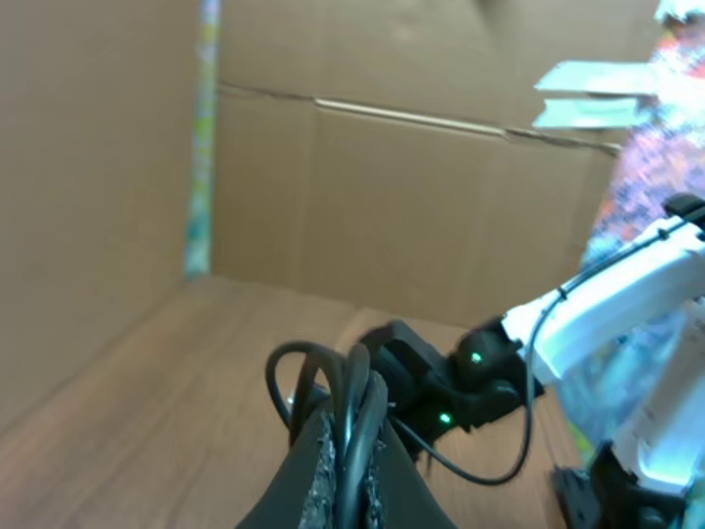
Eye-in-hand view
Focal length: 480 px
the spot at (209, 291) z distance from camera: 105.8 cm
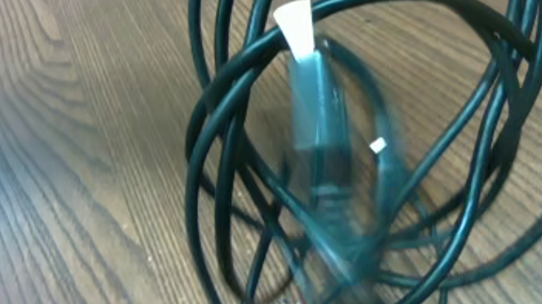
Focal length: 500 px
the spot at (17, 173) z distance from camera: 38.3 cm
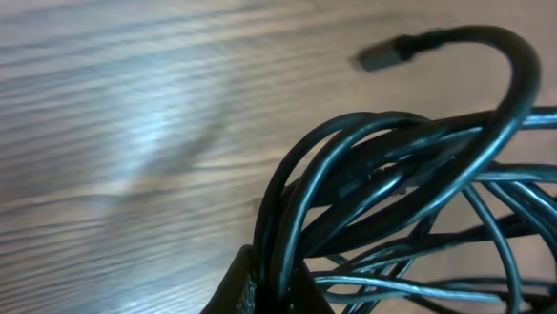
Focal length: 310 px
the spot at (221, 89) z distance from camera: 23.5 cm
